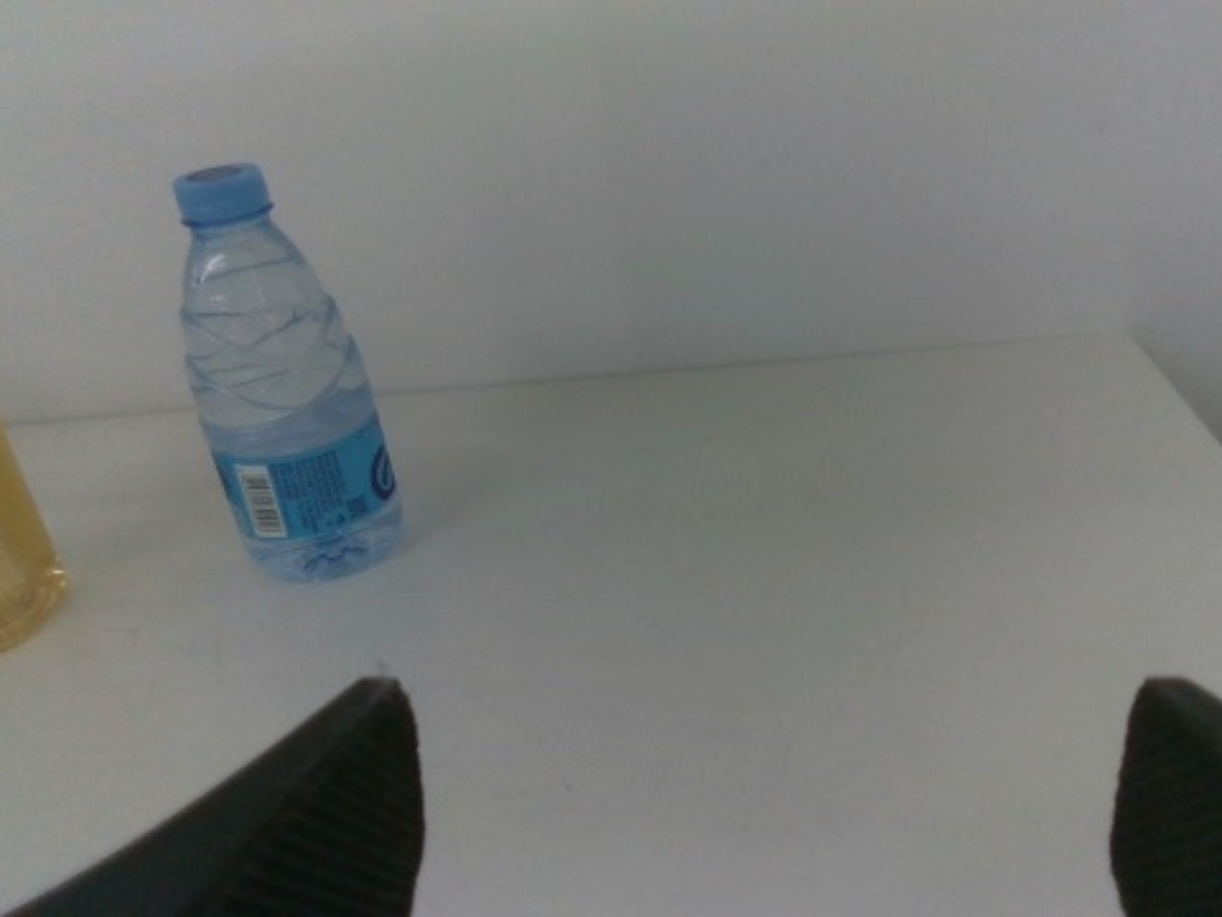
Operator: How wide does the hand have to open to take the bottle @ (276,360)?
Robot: Approx. 0.063 m.
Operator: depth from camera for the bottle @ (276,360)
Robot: Approx. 0.439 m.
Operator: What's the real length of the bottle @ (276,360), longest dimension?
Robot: Approx. 0.165 m.
